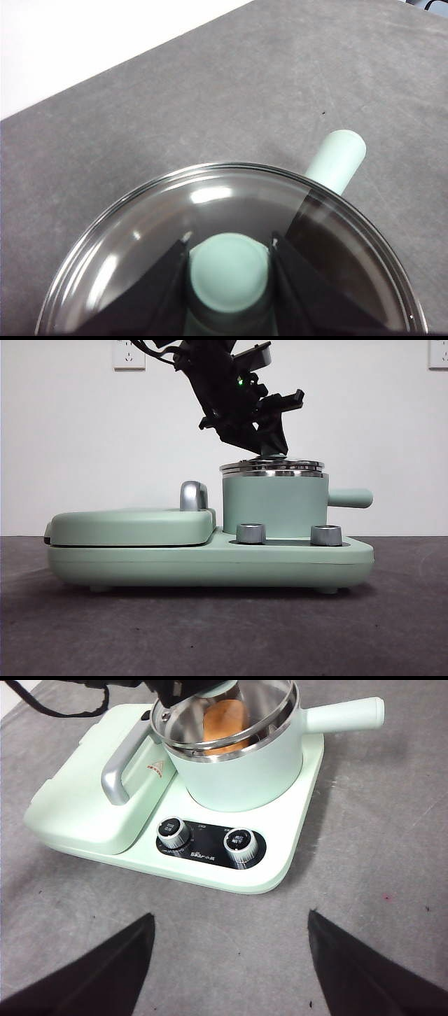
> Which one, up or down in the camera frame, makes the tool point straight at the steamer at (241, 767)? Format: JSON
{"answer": "up"}
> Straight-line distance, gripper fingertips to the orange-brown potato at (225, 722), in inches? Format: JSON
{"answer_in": 10.9}
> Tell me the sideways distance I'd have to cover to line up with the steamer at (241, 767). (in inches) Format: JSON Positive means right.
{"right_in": 0.4}
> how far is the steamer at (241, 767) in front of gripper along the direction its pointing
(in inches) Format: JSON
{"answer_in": 8.7}
